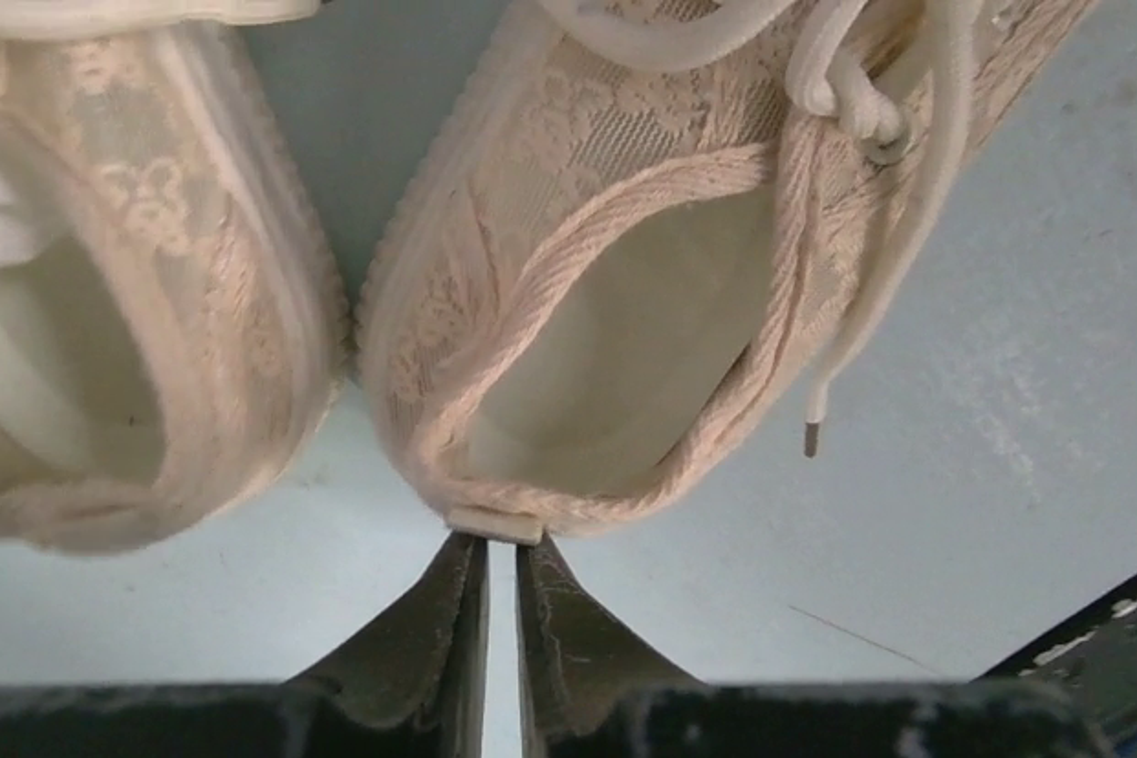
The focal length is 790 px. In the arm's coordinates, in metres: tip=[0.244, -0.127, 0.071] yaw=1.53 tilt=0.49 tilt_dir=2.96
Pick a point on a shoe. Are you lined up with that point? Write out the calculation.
Shoe: pixel (22, 220)
Where the gripper would land: (481, 415)
Offset right in the picture ~ -0.077 m
Offset up in the picture ~ 0.058 m
Picture right, in the arm's axes = (cos(yaw), sin(yaw)) = (cos(1.53), sin(1.53)) = (0.041, 0.999)
Picture up, in the arm's axes = (-sin(yaw), cos(yaw)) = (-0.999, 0.041)
Move = offset right * picture right + offset up * picture up = -0.077 * (0.041, 0.999) + 0.058 * (-0.999, 0.041) = (-0.061, -0.075) m
Target = tip + move = (0.244, -0.127) + (-0.061, -0.075) = (0.183, -0.202) m
Distance to move = sqrt((-0.061)**2 + (-0.075)**2) = 0.097 m
Lined up (within 0.02 m)? 0.097 >= 0.02, so no
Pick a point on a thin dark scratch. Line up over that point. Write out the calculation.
Thin dark scratch: pixel (810, 614)
Where the gripper would land: (481, 415)
Offset right in the picture ~ 0.102 m
Offset up in the picture ~ -0.071 m
Picture right, in the arm's axes = (cos(yaw), sin(yaw)) = (cos(1.53), sin(1.53)) = (0.041, 0.999)
Picture up, in the arm's axes = (-sin(yaw), cos(yaw)) = (-0.999, 0.041)
Move = offset right * picture right + offset up * picture up = 0.102 * (0.041, 0.999) + (-0.071) * (-0.999, 0.041) = (0.075, 0.099) m
Target = tip + move = (0.244, -0.127) + (0.075, 0.099) = (0.319, -0.028) m
Distance to move = sqrt(0.075**2 + 0.099**2) = 0.124 m
Lined up before the move (within 0.02 m)? 0.124 >= 0.02, so no
